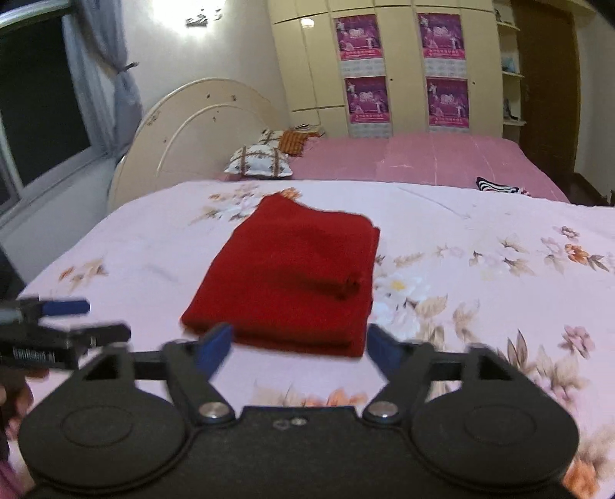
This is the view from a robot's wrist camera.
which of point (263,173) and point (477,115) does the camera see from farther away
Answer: point (477,115)
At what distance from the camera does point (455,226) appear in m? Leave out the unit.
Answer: 0.41
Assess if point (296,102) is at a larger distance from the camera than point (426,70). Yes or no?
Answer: Yes.
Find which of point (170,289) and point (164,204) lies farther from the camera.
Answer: point (164,204)
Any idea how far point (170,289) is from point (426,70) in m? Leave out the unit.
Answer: 2.65
